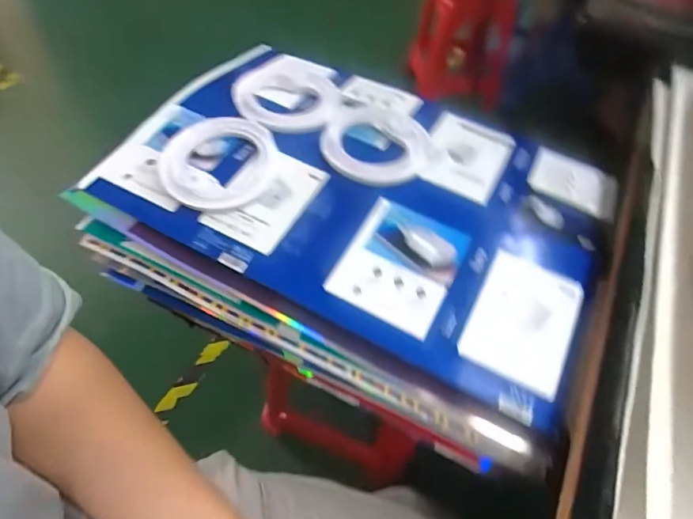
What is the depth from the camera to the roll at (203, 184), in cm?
50.9
